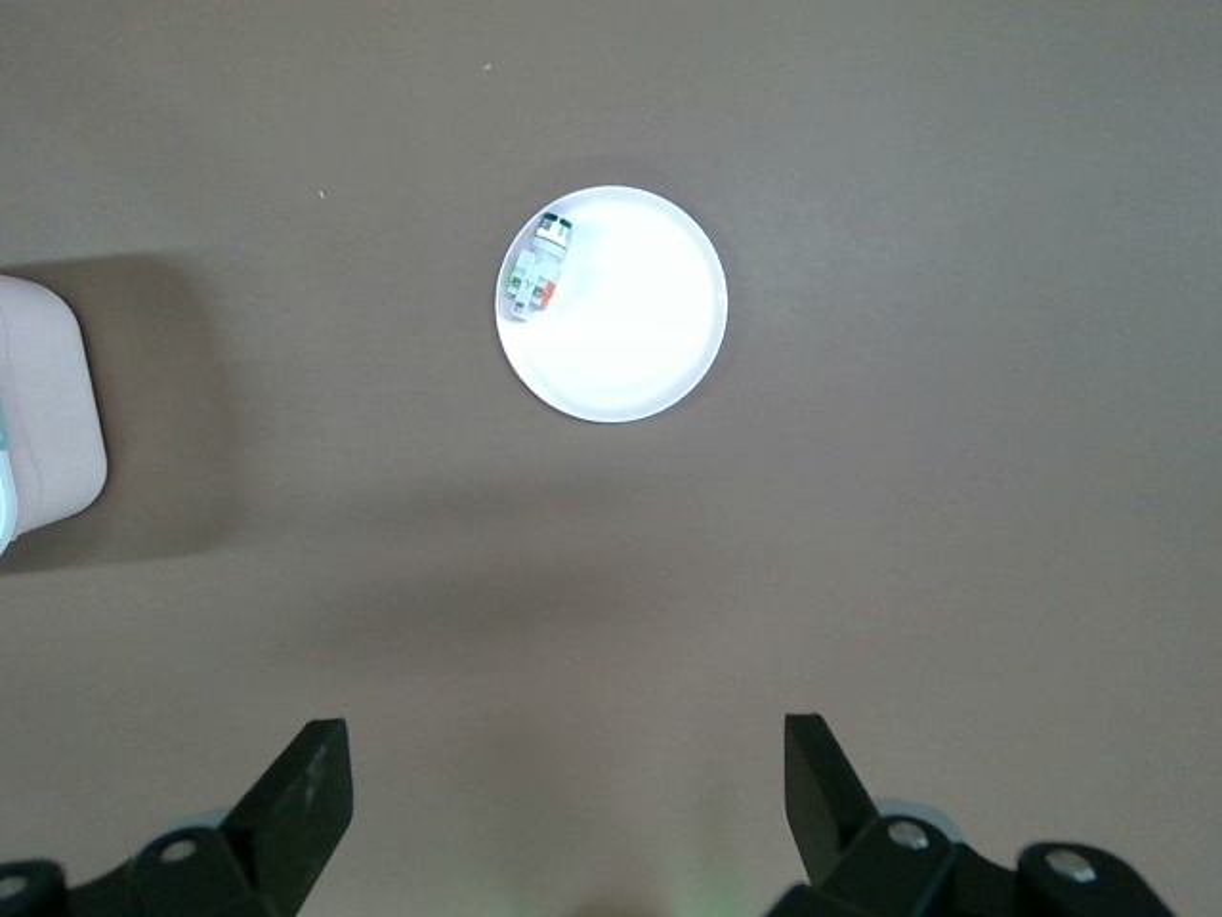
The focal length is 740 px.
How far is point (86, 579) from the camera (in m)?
0.65
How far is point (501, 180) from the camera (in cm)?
59.0
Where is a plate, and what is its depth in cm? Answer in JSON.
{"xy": [631, 329], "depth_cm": 60.2}
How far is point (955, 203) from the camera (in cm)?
58.3
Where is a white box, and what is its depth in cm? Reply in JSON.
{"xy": [52, 453], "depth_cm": 55.0}
